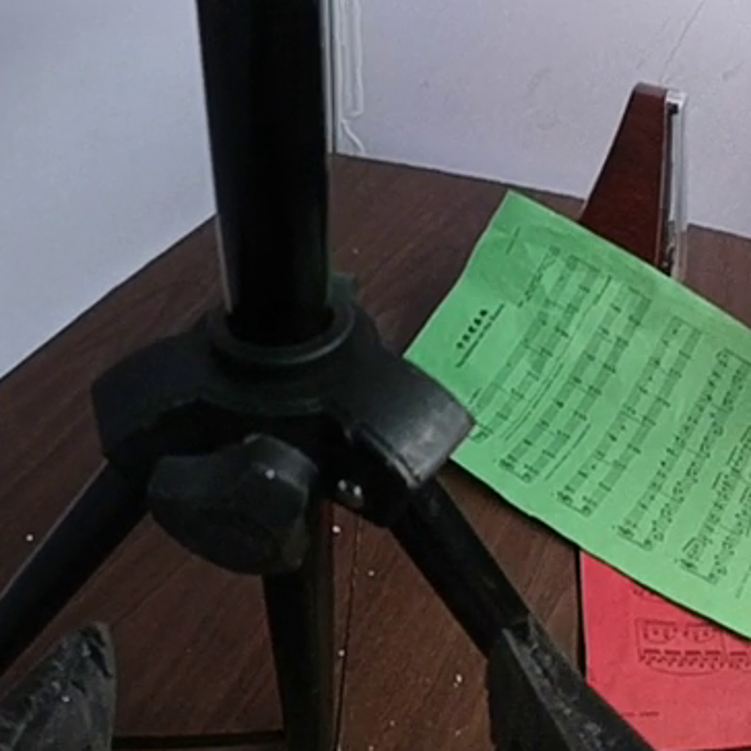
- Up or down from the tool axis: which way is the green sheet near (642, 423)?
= down
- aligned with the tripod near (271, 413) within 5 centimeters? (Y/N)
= Y
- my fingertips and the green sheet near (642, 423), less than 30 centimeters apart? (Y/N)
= N
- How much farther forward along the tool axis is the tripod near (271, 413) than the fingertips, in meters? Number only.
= 0.03
